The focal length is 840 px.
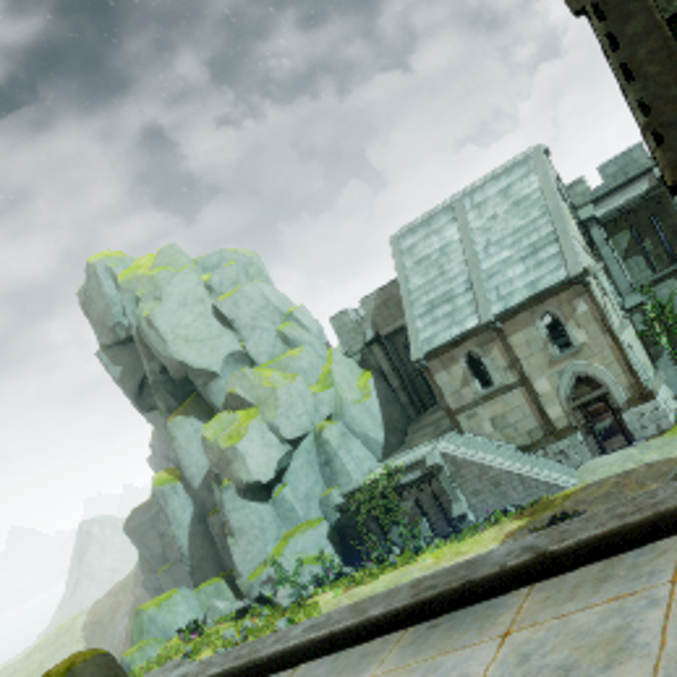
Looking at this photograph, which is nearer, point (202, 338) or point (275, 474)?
point (275, 474)

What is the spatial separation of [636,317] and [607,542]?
33.4 m

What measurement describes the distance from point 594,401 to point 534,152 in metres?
11.8

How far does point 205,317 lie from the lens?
45.0 metres

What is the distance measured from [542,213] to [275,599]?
65.8 ft

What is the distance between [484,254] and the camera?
3788 cm

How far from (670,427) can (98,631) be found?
58011mm

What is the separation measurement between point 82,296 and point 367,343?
20.2m

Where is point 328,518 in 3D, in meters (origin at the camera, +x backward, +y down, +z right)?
(-40.73, 8.97, -0.41)

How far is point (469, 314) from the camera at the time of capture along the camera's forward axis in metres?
37.2

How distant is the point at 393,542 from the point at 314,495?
5083 mm

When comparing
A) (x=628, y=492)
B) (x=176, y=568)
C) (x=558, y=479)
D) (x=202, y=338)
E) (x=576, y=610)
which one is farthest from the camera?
(x=176, y=568)

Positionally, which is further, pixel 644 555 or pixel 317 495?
pixel 317 495

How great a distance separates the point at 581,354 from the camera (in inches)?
1375

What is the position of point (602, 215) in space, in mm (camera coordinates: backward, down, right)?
(-37795, -5479, 12097)

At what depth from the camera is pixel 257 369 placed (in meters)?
44.0

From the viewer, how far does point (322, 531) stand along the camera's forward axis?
39.9 m

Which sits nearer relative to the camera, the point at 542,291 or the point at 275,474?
the point at 542,291

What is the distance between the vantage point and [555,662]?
511 cm

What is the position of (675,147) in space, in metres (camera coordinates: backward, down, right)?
(-10.11, -2.29, 4.13)

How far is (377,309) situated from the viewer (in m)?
44.2

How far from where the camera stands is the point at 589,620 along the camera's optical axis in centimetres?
544

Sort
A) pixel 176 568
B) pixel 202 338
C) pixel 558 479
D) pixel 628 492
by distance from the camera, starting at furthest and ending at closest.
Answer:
pixel 176 568 > pixel 202 338 > pixel 558 479 > pixel 628 492
